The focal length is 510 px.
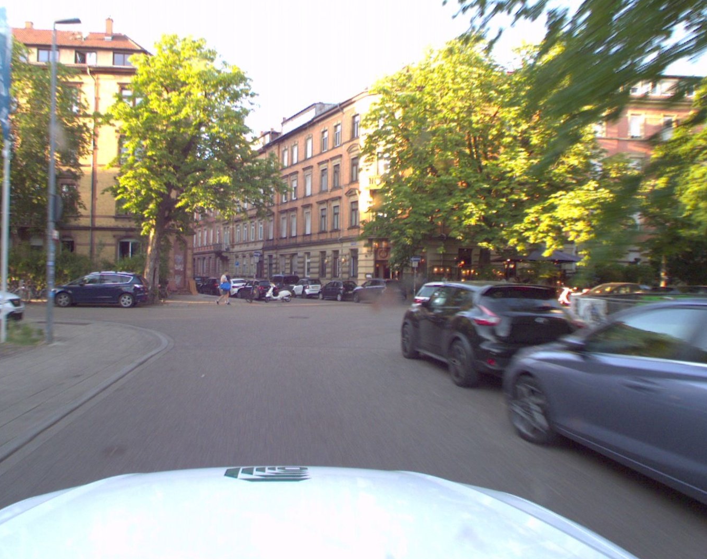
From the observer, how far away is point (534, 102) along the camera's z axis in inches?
165

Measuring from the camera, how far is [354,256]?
133ft

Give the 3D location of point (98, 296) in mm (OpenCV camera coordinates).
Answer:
(-11832, 774, 21723)

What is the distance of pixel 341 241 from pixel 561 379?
37074mm

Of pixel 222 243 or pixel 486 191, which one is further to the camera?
pixel 222 243

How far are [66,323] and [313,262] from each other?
3215 centimetres

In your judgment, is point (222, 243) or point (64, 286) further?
point (222, 243)

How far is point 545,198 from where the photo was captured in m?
29.8

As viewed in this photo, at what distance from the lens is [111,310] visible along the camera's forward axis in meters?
20.1

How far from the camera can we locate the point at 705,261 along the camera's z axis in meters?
36.4

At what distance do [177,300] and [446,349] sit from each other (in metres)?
22.8

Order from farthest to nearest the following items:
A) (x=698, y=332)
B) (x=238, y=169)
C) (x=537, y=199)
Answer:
(x=537, y=199) → (x=238, y=169) → (x=698, y=332)

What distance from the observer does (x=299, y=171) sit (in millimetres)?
47997

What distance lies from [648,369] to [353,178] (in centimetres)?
3782

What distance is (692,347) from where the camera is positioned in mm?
3790

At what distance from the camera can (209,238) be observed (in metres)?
68.8

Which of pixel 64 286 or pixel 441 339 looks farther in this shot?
pixel 64 286

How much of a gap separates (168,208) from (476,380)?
2084 centimetres

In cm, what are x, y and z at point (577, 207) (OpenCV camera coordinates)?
(1036, -345, 2701)

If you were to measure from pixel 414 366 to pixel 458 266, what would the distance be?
100ft

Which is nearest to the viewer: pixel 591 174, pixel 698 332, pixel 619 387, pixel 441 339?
pixel 698 332

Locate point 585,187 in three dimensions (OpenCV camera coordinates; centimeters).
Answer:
(1110, -453, 2800)

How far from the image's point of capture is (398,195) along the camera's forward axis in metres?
27.7
